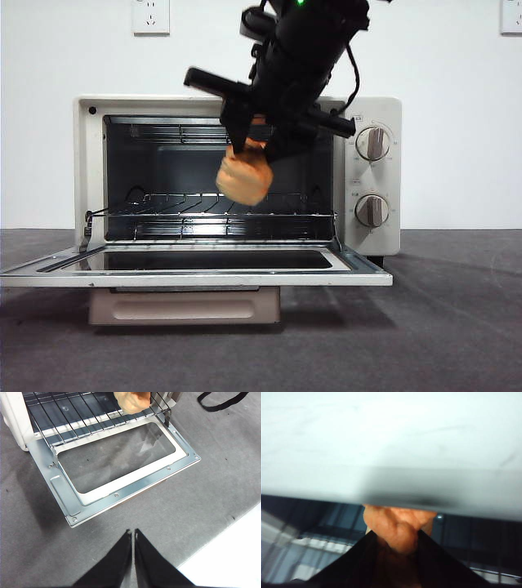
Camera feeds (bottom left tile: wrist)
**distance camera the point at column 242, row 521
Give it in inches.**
15.8 in.

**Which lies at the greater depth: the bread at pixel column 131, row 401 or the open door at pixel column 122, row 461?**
The open door.

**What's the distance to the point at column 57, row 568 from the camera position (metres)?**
0.275 m.

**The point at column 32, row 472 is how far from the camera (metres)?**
0.331 m.

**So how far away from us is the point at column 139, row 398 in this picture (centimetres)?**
31.6 cm.

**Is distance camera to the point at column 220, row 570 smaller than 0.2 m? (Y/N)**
N.

